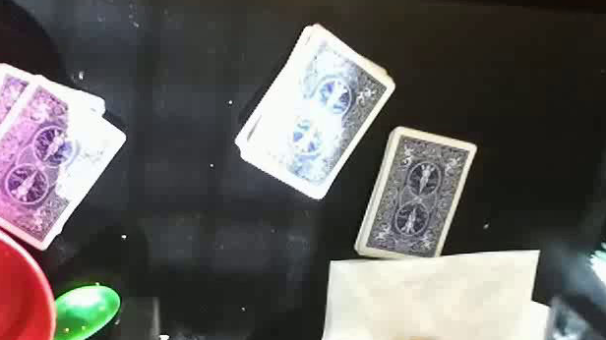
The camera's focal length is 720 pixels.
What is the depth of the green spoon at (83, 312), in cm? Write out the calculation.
Physical size ≈ 3.3 cm
Opposite edges: (77, 288), (89, 336)
Size in pixels = sqrt((89 - 77)^2 + (336 - 288)^2) = 49 px
Depth = focal length * physical size / size in pixels = 720 * 3.3 / 49 = 48.5 cm
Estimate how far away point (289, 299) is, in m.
0.50
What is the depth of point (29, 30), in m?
0.41
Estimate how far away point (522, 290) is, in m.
0.54
